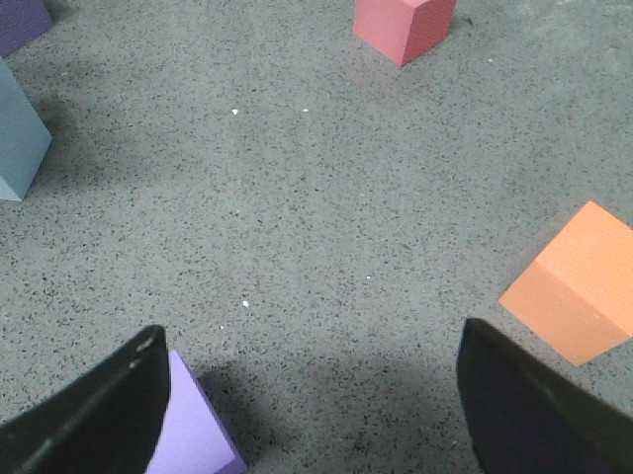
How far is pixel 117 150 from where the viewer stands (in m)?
0.377

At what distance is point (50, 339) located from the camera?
302 millimetres

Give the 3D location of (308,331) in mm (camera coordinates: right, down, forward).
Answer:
(-3, 67, 310)

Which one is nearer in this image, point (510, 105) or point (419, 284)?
point (419, 284)

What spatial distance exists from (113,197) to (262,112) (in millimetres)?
135

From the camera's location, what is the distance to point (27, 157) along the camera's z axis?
0.350 metres

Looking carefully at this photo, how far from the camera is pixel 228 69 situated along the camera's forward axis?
0.426 meters

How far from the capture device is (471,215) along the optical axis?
35.8 centimetres

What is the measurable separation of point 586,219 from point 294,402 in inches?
7.90

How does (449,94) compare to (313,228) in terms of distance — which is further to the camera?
(449,94)

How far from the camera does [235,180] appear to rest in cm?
36.7

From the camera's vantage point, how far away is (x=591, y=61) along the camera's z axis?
1.467 ft

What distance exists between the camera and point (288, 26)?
457 mm

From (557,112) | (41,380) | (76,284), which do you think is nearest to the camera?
(41,380)

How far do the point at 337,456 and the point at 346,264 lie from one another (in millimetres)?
120

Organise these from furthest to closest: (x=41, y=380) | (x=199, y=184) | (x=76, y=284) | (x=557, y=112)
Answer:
(x=557, y=112) > (x=199, y=184) > (x=76, y=284) > (x=41, y=380)

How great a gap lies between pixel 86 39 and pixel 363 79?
0.249 metres

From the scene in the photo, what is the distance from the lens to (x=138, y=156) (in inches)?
14.75

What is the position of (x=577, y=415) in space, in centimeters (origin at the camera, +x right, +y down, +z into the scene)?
(3.9, 2.8, 7.3)

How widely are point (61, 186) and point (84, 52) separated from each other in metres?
0.142

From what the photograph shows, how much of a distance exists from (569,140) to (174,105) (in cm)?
32.3

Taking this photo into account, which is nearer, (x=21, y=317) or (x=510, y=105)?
(x=21, y=317)

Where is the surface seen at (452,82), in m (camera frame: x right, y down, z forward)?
(0.122, -0.125, 0.428)
